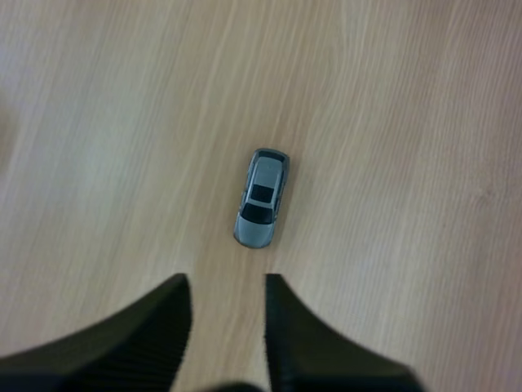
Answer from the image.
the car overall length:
6.7 centimetres
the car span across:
2.5 centimetres
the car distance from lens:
20.7 centimetres
